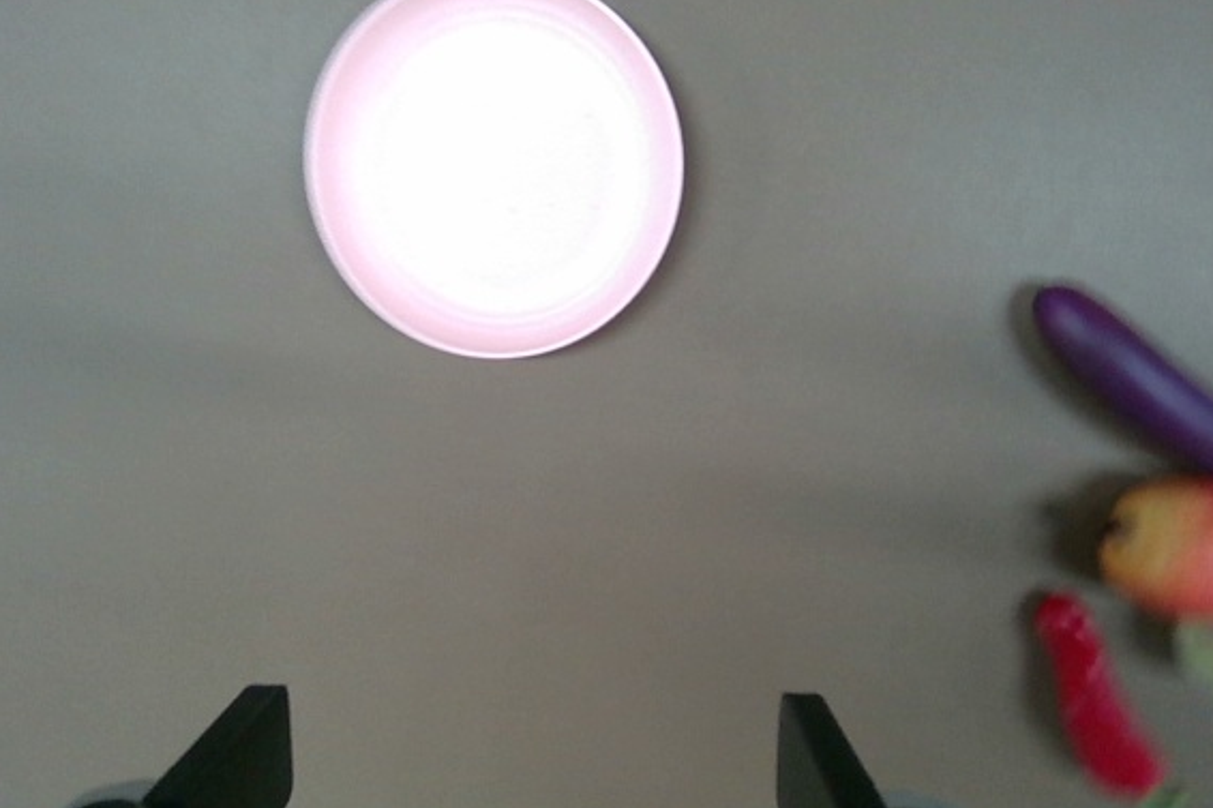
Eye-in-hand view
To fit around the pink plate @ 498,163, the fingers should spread 8 inches.
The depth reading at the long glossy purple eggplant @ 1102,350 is 17 inches.
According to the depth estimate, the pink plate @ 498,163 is 18 inches from the camera.
